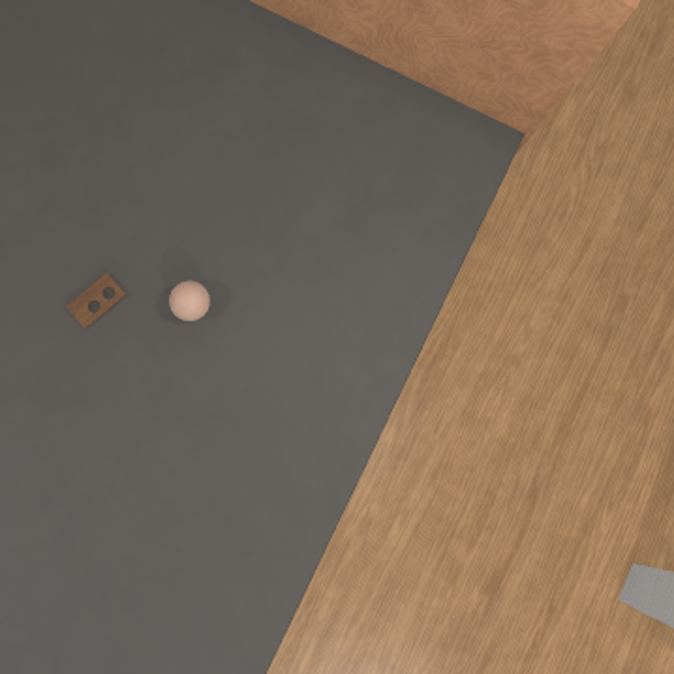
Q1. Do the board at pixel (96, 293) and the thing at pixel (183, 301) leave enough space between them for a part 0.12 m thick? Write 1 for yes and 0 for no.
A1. 0

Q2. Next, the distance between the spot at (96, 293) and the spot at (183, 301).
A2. 0.14 m

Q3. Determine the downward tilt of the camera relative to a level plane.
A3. 79°

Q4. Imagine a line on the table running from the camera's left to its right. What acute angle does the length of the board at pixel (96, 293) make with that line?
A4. 42°

